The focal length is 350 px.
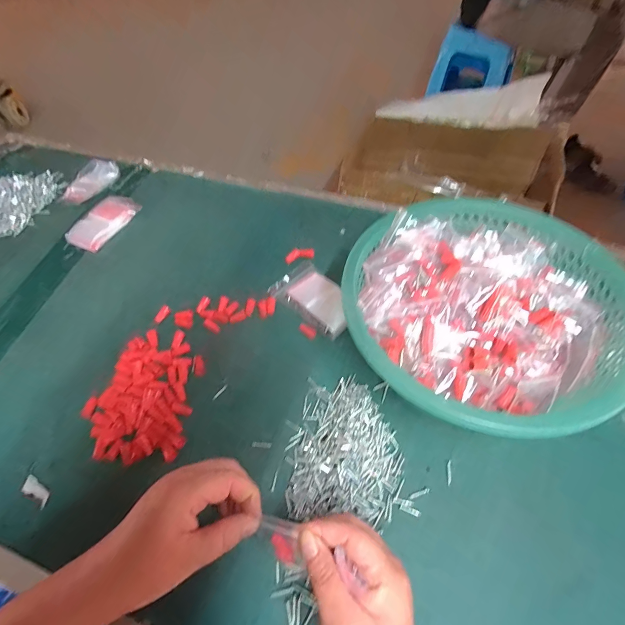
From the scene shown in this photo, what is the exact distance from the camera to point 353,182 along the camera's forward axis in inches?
45.03

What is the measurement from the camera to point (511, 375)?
12.57 inches

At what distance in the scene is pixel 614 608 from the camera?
277 mm

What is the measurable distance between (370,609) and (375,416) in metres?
0.169

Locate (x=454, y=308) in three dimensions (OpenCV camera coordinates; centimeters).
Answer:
(13.9, -0.4, 34.2)

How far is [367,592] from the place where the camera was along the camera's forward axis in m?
0.222

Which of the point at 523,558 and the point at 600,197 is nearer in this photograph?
the point at 523,558

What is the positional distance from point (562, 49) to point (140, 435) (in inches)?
79.04

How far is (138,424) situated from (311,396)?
0.190m

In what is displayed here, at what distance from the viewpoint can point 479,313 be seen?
334 mm

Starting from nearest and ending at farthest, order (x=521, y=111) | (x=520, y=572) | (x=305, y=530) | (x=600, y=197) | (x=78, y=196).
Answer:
1. (x=305, y=530)
2. (x=520, y=572)
3. (x=78, y=196)
4. (x=521, y=111)
5. (x=600, y=197)

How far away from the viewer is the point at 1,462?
0.373 metres

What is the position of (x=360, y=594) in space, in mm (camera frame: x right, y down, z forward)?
(31, 179, 222)

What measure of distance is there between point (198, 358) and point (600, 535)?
0.432 m

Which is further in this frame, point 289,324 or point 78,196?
point 78,196

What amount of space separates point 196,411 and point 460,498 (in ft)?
0.929

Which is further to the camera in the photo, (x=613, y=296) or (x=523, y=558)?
(x=613, y=296)

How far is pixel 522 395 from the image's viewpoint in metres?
0.320

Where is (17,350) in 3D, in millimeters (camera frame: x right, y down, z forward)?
(-386, 50, 460)

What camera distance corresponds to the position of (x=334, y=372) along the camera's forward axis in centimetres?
40.7

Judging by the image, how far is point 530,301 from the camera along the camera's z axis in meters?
0.362

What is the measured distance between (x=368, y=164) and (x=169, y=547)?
4.659 ft

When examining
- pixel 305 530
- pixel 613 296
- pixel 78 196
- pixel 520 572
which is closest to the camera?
pixel 305 530
